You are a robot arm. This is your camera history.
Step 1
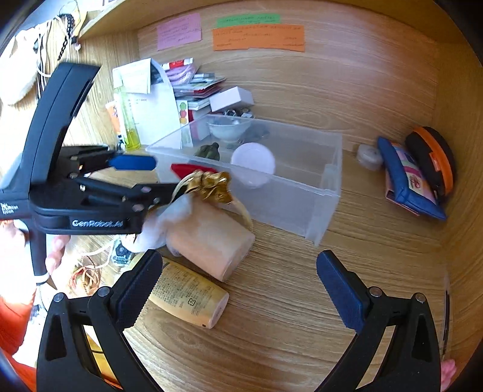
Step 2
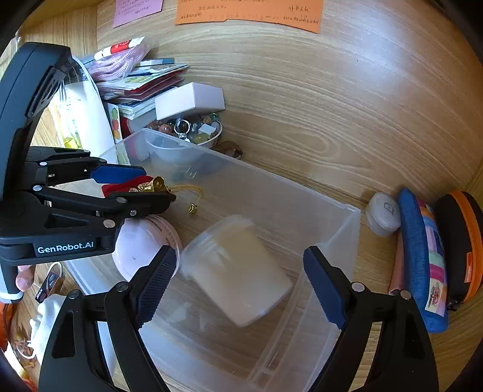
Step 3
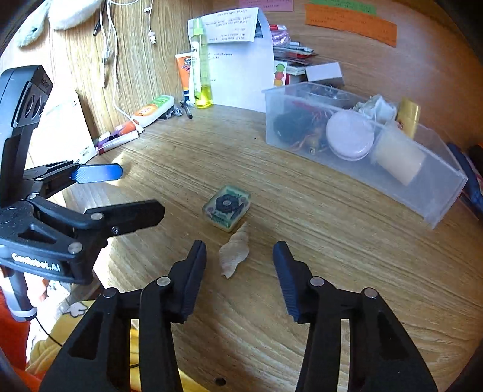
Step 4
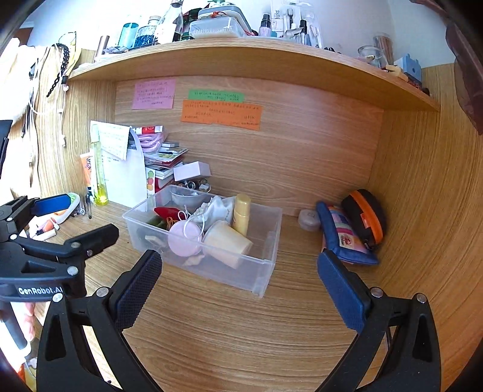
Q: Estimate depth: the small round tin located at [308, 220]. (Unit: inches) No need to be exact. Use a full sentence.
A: The small round tin located at [308, 220] appears at a camera distance of 17 in.
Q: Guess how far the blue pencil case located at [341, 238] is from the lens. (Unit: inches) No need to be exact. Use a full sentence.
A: The camera sees the blue pencil case located at [341, 238] at a depth of 12 in.
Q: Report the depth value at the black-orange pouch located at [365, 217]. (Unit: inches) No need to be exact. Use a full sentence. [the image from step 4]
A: The black-orange pouch located at [365, 217] sits 12 in from the camera.
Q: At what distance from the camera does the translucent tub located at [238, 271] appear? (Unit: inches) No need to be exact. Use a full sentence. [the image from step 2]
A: Looking through the camera, the translucent tub located at [238, 271] is about 4 in away.
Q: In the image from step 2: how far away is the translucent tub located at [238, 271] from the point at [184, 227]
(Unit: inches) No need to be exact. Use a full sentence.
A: Taking depth into account, the point at [184, 227] and the translucent tub located at [238, 271] are 4 in apart.
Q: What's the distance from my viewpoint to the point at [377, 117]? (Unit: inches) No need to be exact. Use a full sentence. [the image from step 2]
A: The distance from the camera to the point at [377, 117] is 7 in.
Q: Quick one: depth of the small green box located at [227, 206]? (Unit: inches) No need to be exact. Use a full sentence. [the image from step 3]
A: The small green box located at [227, 206] lies at roughly 6 in from the camera.
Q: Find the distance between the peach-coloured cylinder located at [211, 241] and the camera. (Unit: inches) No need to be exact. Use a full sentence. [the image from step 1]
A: The z-distance from the camera to the peach-coloured cylinder located at [211, 241] is 6 in.
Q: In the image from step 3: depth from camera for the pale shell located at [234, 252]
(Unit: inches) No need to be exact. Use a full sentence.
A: The image puts the pale shell located at [234, 252] at a depth of 5 in.
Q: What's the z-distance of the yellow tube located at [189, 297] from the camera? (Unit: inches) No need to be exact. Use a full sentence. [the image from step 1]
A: From the lens, the yellow tube located at [189, 297] is about 5 in away.
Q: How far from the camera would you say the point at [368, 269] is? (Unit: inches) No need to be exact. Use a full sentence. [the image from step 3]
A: The point at [368, 269] sits 4 in from the camera.
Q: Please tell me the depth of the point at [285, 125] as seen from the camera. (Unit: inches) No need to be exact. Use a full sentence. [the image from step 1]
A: The image puts the point at [285, 125] at a depth of 11 in.
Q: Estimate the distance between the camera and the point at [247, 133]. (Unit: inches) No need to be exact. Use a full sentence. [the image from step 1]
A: By my estimate, the point at [247, 133] is 13 in from the camera.
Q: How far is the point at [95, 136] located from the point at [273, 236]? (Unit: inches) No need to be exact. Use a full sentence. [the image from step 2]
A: Measured point to point, the point at [95, 136] and the point at [273, 236] are 12 in apart.
